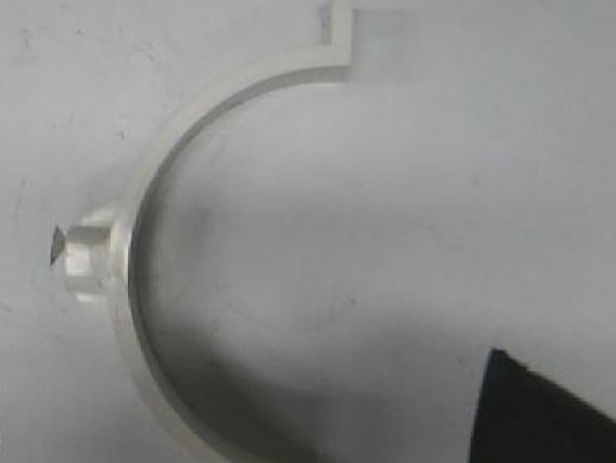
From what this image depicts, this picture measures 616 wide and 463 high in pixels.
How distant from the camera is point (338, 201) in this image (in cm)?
22.8

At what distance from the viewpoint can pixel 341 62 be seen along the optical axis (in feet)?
0.750

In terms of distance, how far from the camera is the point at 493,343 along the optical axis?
231 millimetres

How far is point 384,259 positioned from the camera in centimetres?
22.9

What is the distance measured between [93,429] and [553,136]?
0.158 metres

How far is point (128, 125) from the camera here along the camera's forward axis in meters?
0.222

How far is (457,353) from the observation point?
0.230 metres

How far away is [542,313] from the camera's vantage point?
233 millimetres

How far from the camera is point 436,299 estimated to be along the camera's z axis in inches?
9.06

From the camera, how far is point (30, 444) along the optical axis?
0.216m

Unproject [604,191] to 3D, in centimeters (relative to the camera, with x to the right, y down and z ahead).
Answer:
(8.6, -1.1, 23.7)

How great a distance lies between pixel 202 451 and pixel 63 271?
0.065m

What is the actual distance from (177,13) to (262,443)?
0.127 metres

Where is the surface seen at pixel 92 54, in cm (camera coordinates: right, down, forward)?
(-6.3, -5.1, 22.2)

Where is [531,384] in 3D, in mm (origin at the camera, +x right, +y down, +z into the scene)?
(29, 20, 106)

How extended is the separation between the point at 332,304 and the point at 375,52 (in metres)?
0.075

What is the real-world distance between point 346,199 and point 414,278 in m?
0.030

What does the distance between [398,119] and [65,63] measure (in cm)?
9.8
